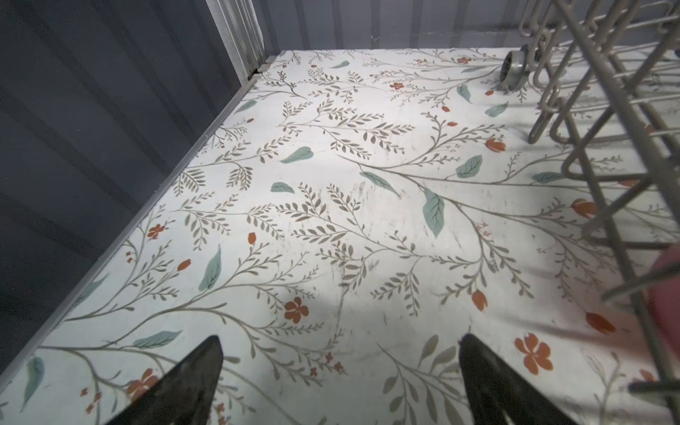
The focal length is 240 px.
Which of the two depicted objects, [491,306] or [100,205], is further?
[100,205]

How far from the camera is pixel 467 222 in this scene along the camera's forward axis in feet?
0.543

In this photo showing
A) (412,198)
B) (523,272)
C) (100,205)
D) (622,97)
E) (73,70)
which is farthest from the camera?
(100,205)

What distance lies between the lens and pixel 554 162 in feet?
0.611

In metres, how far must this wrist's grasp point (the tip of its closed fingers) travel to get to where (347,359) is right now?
0.041

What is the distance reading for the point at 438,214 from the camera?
0.172 m

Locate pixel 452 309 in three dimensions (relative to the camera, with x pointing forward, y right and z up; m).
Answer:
(0.136, 0.064, -0.051)

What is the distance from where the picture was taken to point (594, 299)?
0.426ft

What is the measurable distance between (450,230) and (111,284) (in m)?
0.245

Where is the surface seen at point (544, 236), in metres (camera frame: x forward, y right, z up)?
(0.153, 0.132, -0.014)

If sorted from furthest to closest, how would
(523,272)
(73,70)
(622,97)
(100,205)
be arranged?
(100,205) → (73,70) → (523,272) → (622,97)

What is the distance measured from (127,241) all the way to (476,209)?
271mm

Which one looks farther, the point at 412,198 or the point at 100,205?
the point at 100,205

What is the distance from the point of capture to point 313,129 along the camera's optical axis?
0.813 ft

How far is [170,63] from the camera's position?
0.293m

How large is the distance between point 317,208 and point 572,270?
16.5cm

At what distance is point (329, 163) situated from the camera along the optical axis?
0.216 meters

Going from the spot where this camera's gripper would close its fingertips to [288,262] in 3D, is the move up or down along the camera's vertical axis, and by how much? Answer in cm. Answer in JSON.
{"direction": "up", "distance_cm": 1.9}

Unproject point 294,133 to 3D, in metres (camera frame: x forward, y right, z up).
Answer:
(0.246, -0.047, 0.076)

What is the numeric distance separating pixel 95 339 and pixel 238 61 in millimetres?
394

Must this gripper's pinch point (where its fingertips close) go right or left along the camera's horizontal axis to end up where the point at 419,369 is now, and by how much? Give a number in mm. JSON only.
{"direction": "right", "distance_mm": 41}

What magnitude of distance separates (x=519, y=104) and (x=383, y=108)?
130 millimetres

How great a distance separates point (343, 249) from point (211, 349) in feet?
0.314

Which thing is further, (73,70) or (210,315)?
(73,70)

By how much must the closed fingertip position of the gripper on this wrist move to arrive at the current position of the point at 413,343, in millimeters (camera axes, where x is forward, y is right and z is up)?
(34, 40, -15)

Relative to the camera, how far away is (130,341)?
147 mm

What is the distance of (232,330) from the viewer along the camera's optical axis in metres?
0.143
